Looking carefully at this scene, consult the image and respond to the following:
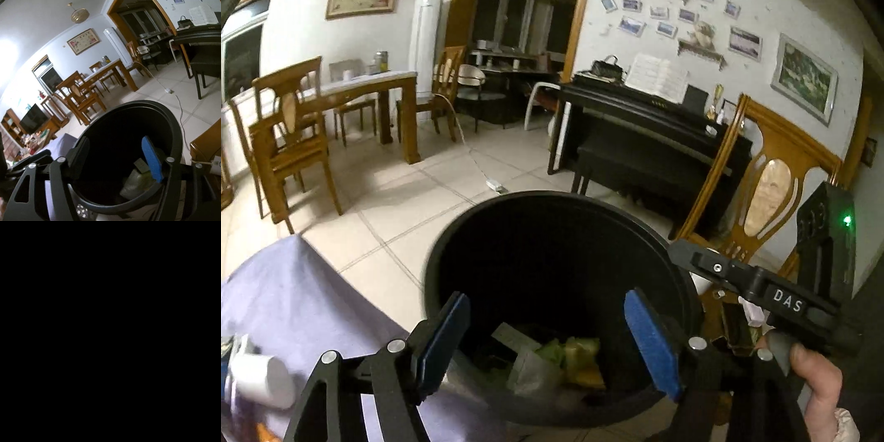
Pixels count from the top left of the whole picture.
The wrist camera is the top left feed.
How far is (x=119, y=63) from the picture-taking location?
6.770ft

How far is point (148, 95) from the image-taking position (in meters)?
1.864

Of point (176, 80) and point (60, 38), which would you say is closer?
point (176, 80)

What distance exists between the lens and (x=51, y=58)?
3065 millimetres

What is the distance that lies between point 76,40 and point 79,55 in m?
0.625

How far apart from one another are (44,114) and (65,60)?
2.068 meters

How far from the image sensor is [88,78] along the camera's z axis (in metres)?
2.048

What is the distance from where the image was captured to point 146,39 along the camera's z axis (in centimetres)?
319.8

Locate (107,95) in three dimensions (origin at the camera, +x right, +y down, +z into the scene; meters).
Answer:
(-0.099, -0.482, 3.287)

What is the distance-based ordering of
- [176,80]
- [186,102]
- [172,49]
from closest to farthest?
[186,102] < [176,80] < [172,49]

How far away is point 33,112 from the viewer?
10.087 feet

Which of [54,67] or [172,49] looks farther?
[54,67]

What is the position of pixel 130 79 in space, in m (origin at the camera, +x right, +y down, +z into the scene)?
(0.439, -0.695, 2.245)

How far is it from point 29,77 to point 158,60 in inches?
179.16

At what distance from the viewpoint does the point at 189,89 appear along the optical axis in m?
1.280

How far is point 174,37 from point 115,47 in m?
2.468

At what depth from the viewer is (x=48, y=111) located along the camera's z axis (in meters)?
3.160
